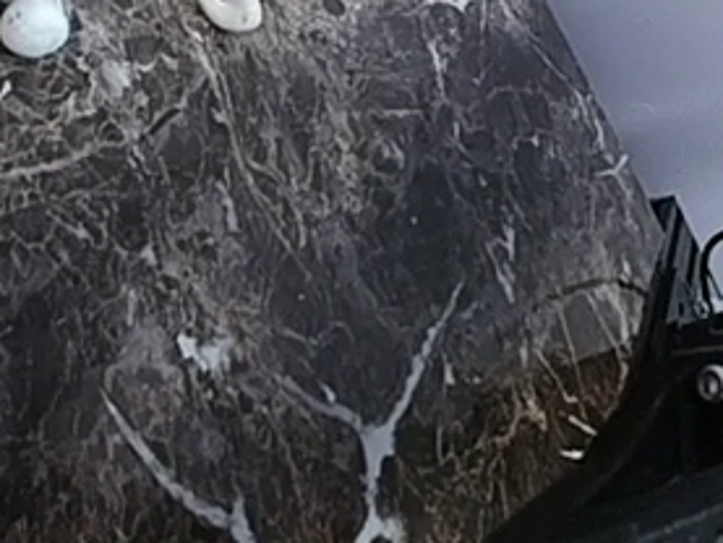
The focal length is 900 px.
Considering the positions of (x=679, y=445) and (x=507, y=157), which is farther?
(x=507, y=157)

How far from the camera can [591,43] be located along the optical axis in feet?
2.178

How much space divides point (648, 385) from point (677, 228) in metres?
0.556

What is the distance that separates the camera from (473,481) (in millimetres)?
306

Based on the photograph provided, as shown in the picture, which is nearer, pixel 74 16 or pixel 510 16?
pixel 74 16

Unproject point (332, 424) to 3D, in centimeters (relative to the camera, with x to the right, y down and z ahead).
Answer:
(-0.9, 4.4, 25.9)

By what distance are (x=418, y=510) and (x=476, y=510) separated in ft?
0.113

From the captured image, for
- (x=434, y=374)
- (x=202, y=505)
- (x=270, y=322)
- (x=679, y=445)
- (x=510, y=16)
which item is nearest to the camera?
(x=679, y=445)

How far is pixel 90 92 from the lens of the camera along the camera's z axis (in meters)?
0.226

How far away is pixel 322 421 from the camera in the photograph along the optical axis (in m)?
0.256

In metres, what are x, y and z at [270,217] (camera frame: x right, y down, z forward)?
(-0.028, -0.016, 0.269)

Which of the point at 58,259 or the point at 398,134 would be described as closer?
the point at 58,259

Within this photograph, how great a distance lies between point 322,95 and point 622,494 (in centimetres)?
22.7

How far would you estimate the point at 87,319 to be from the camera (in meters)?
0.202

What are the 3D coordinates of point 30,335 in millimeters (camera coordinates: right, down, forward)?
(-73, 12, 187)

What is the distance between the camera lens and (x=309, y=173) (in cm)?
29.4

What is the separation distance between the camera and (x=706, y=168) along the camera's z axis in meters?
0.674

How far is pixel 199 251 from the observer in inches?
9.45

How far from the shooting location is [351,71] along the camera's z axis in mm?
341

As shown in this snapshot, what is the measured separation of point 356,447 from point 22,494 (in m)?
0.115

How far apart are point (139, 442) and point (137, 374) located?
0.053 feet

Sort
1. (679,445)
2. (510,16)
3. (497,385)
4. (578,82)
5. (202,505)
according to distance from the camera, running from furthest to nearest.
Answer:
(578,82) → (510,16) → (497,385) → (202,505) → (679,445)

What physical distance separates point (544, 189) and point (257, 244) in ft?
0.785
